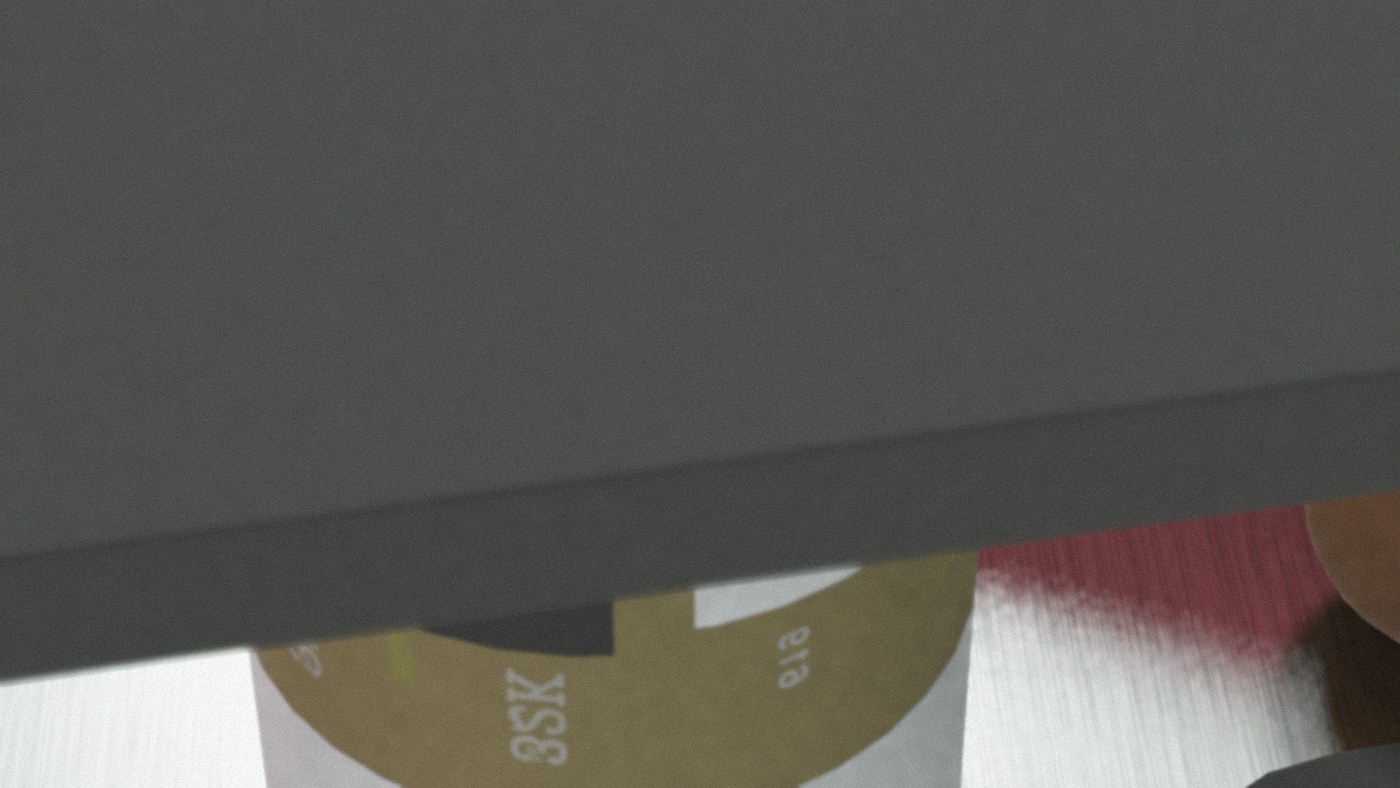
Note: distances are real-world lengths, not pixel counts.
So how far is the spot at (486,623) from the spot at (929,567)? No need to be exact.
4 cm
Compute the norm of the vector from the spot at (1219,174) to the spot at (655,598). No need to be exact.
12 cm
How far is the spot at (906,611) from where the picture was taken? No need to be exact.
32 cm
I'm wondering how far the spot at (1001,248) is from the spot at (15,358). No need to be exact.
6 cm
the spot at (1001,248) or the spot at (486,623) nearer to camera
the spot at (1001,248)
Give me the depth of the spot at (1219,174). No need to be exact.
19 cm
Can you tell how much farther the camera is from the spot at (929,567) than from the spot at (15,358)? No need to be exact.
14 cm
